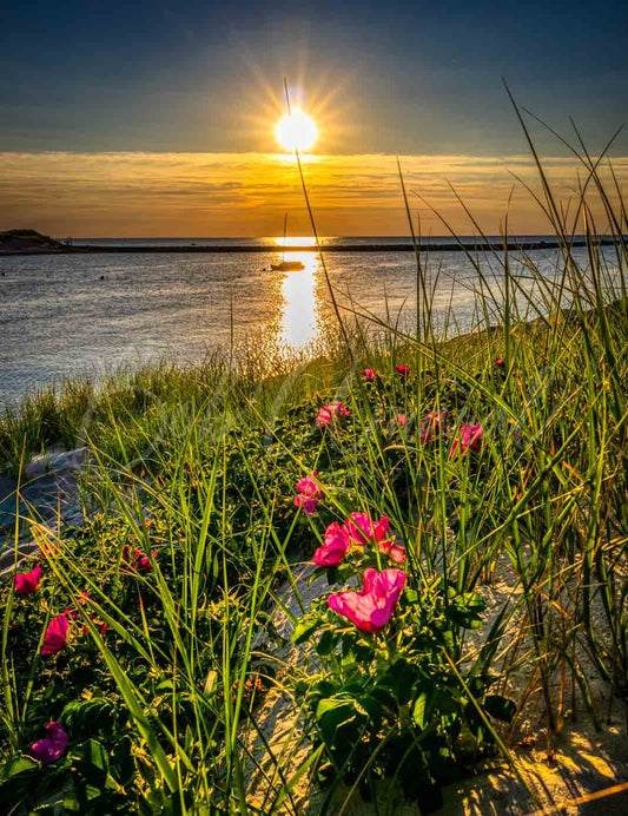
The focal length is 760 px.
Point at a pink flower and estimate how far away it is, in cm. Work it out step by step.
Pixel: (370, 599)
Opposite edges: (345, 617), (404, 577)
Size in pixels = √((404 − 345)² + (617 − 577)²) = 71 px
Actual size ≈ 7.5 cm
Distance = focal length × actual size ÷ size in pixels = 760 × 7.5 ÷ 71 = 80.3 cm
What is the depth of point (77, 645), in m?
0.851
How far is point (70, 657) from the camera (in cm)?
85.4
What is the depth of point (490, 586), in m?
0.852
